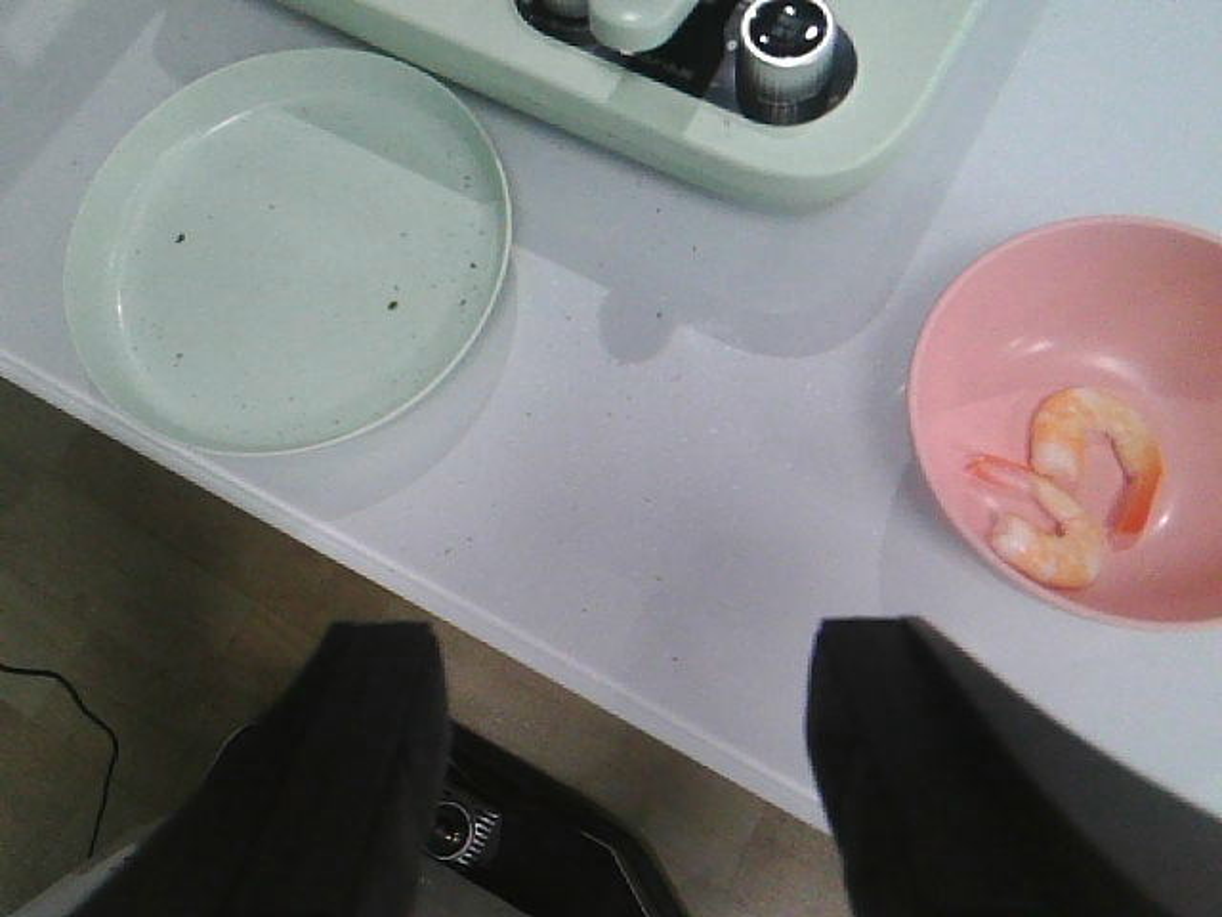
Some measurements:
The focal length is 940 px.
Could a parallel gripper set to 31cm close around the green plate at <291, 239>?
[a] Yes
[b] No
[a] Yes
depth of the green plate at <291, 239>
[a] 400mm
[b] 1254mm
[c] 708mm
[a] 400mm
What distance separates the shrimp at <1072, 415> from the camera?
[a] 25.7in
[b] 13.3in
[b] 13.3in
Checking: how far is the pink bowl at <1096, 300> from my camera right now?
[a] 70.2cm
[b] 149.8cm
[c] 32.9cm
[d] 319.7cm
[c] 32.9cm
